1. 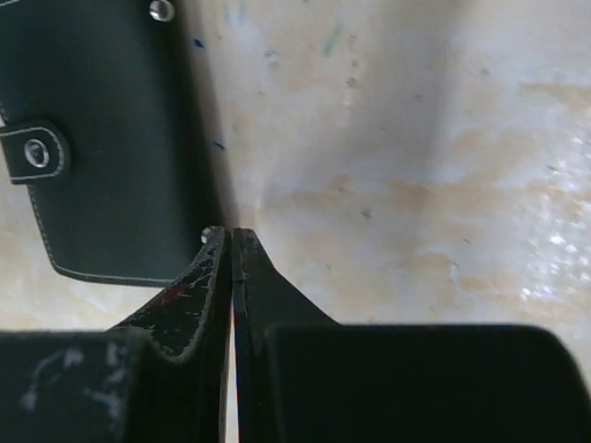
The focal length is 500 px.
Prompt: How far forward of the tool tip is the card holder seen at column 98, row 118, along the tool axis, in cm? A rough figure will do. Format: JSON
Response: {"value_cm": 4}

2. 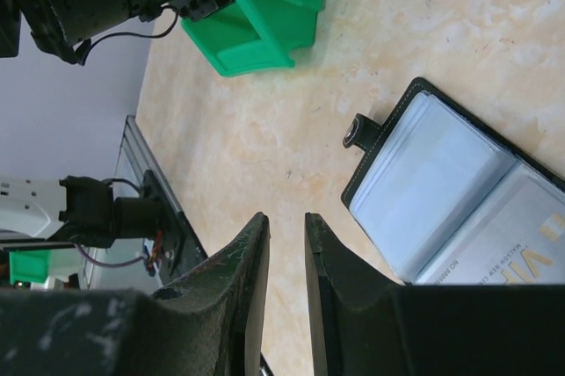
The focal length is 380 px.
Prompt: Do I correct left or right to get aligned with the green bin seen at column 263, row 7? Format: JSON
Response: {"value": "left"}

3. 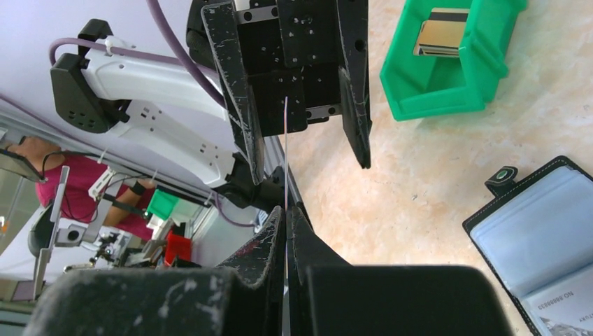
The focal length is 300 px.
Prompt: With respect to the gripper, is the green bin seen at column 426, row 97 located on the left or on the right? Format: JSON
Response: {"value": "right"}

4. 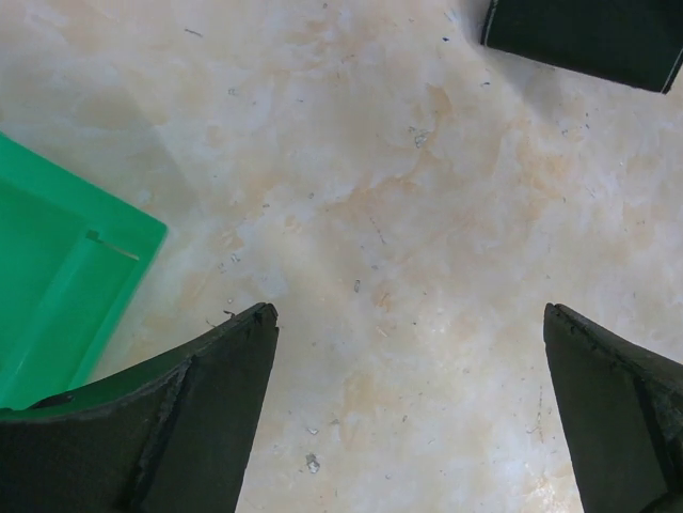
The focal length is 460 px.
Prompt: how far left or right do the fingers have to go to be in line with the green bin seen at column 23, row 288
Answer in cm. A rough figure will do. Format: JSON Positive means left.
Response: {"left_cm": 15}

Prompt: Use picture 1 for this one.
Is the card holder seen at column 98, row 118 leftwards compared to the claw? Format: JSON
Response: {"value": true}

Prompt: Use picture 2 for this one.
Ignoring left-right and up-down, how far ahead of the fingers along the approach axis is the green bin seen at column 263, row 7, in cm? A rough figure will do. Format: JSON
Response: {"value_cm": 19}

